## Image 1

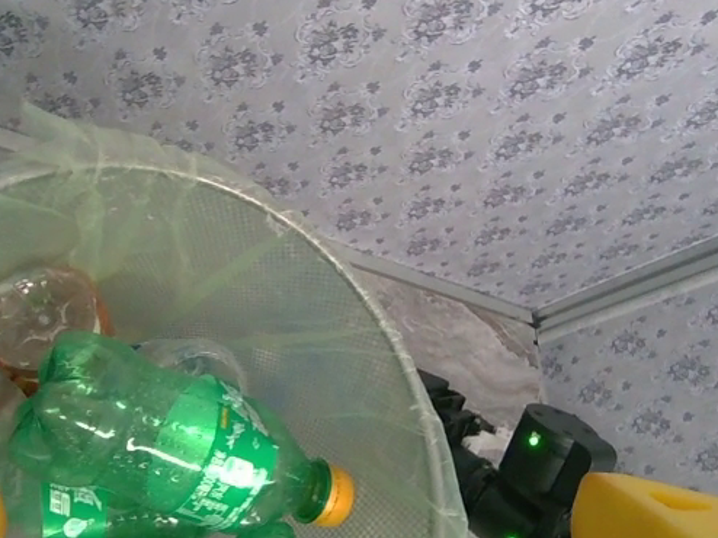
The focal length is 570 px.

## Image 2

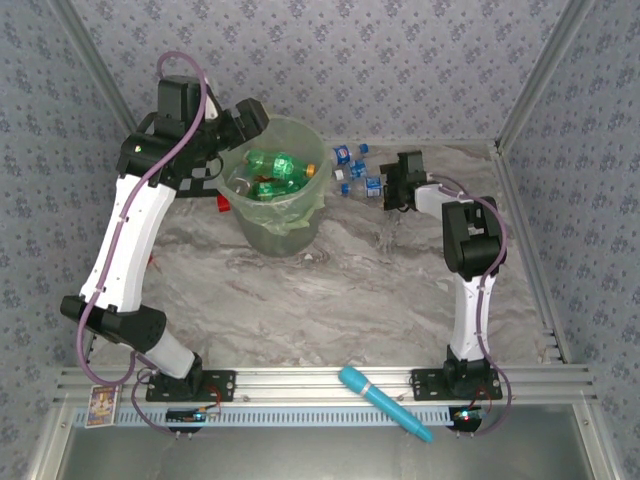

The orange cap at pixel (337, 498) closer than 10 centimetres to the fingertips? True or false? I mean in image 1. false
